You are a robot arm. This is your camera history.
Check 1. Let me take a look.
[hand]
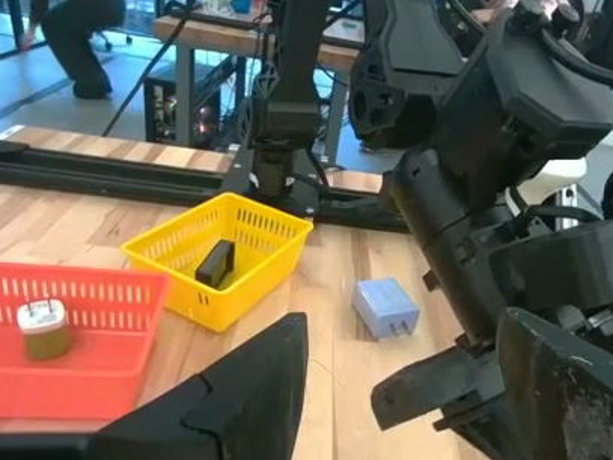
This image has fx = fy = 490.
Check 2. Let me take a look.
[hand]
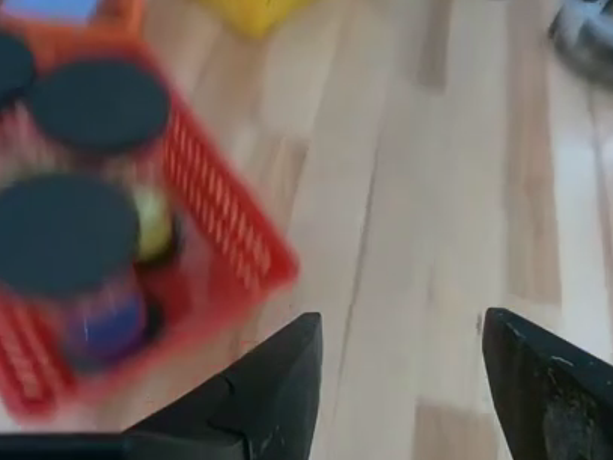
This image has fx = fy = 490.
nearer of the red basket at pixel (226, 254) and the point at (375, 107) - The red basket at pixel (226, 254)
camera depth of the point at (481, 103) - 36.2 cm
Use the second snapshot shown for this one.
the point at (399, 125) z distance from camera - 33.7 cm
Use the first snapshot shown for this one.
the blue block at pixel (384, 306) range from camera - 45.0 cm
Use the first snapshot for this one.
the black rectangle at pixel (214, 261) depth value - 47.8 cm
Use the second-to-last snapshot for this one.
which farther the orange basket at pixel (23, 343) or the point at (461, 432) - The orange basket at pixel (23, 343)
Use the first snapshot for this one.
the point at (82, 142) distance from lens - 75.8 cm
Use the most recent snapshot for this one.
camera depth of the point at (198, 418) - 6.2 cm
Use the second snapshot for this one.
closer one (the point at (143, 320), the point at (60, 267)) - The point at (60, 267)
